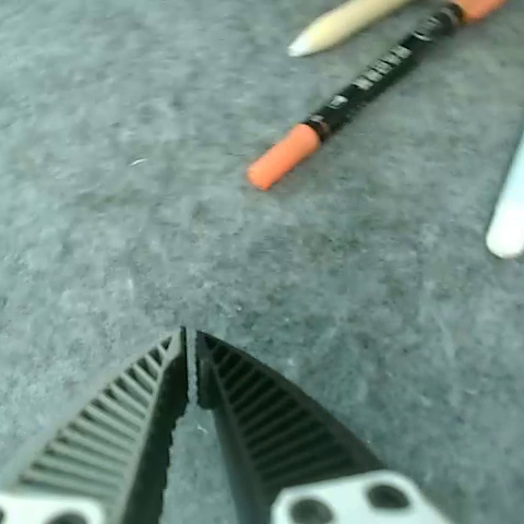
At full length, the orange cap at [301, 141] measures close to 2.4 cm.
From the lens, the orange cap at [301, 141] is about 15.0 cm away.
